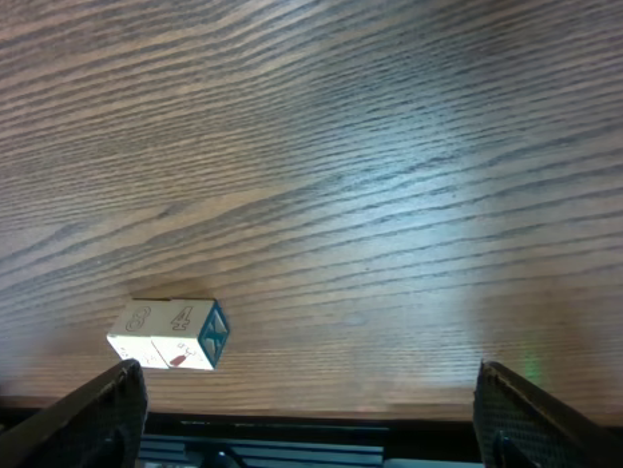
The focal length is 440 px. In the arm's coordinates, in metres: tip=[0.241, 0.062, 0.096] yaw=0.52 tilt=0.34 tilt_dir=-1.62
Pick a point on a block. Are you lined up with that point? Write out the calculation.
Block: pixel (167, 333)
Going straight down, the gripper lands at: (358, 143)
Gap right in the picture ≈ -0.096 m
Gap up in the picture ≈ -0.118 m
Picture right, in the arm's axes = (cos(yaw), sin(yaw)) = (cos(0.52), sin(0.52)) = (0.868, 0.497)
Picture up, in the arm's axes = (-sin(yaw), cos(yaw)) = (-0.497, 0.868)
Move = gap right × picture right + gap up × picture up = -0.096 × (0.868, 0.497) + (-0.118) × (-0.497, 0.868) = (-0.025, -0.150) m
New position = tip + move = (0.241, 0.062) + (-0.025, -0.150) = (0.216, -0.088) m
Distance to move = √((-0.025)² + (-0.150)²) = 0.152 m
Lined up (within 0.02 m)? 0.152 ≥ 0.02, so no
